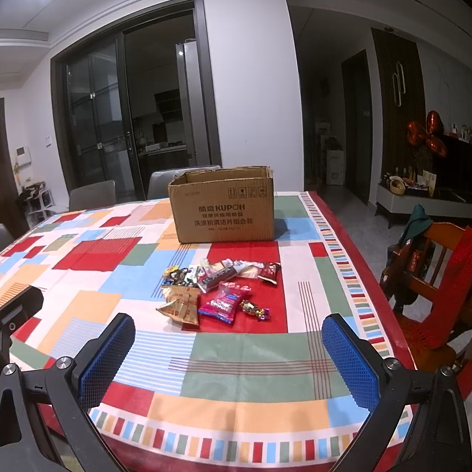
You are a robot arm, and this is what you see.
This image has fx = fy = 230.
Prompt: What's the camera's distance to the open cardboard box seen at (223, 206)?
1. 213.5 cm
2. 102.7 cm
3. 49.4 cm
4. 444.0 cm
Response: 3. 49.4 cm

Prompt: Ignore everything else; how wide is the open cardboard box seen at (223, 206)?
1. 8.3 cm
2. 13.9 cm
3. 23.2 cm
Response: 3. 23.2 cm

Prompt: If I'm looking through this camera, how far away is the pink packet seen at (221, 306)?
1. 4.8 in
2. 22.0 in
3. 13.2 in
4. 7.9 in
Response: 3. 13.2 in

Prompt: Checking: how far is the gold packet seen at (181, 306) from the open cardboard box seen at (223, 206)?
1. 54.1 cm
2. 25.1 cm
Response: 2. 25.1 cm

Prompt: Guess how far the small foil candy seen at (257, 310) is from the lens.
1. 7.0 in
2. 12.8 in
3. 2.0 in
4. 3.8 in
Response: 2. 12.8 in

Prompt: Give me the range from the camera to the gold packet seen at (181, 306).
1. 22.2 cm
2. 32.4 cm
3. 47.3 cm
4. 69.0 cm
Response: 2. 32.4 cm

